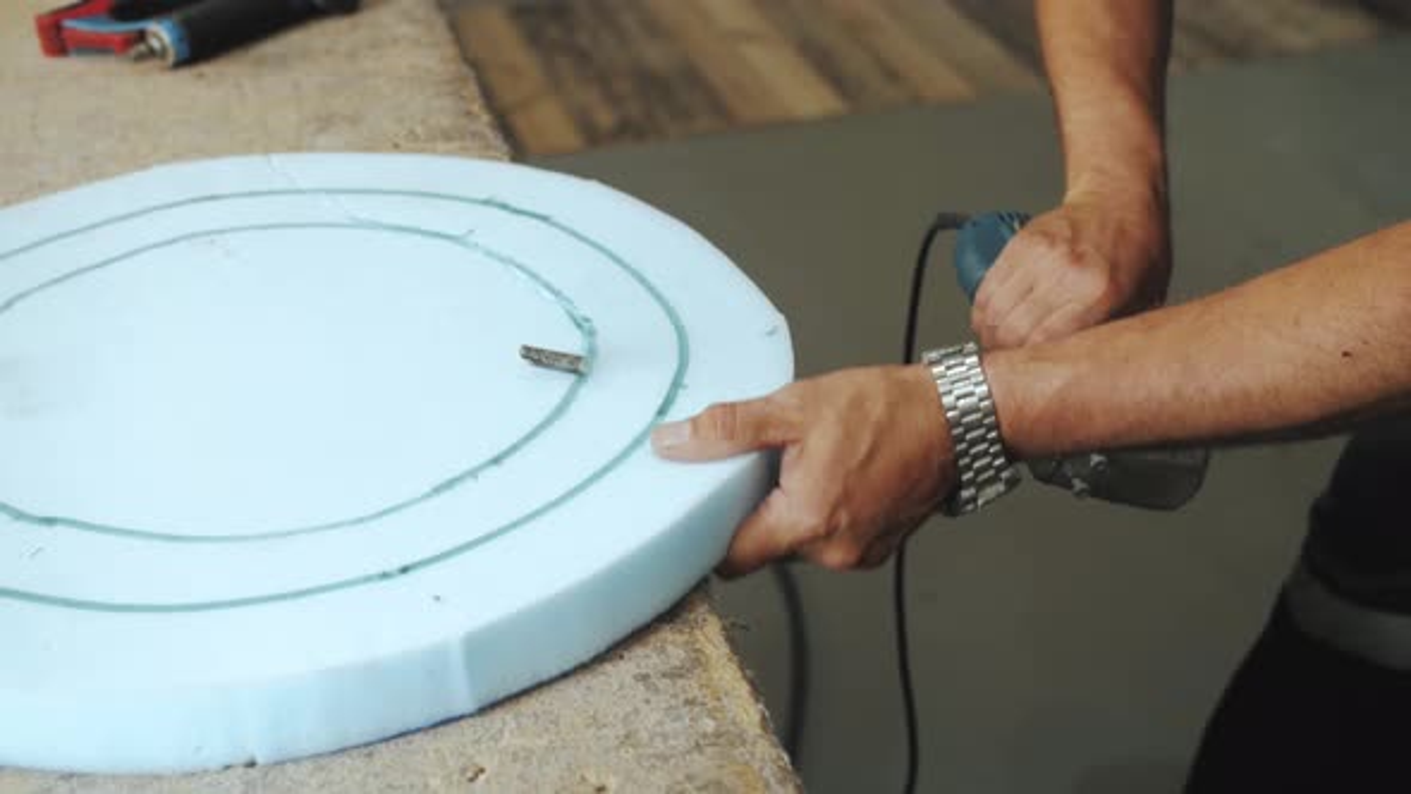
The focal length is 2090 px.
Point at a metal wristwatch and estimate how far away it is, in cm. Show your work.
Location: (969, 429)
Opposite edges: (955, 347), (984, 505)
Size in the image = sqrt((984 - 955)**2 + (505 - 347)**2) = 161 px
Physical size ~ 6.8 cm
Distance = focal length * physical size / size in the image = 2090 * 6.8 / 161 = 88.3 cm
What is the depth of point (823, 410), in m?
0.861
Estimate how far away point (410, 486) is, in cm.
83.1
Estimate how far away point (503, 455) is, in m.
0.845
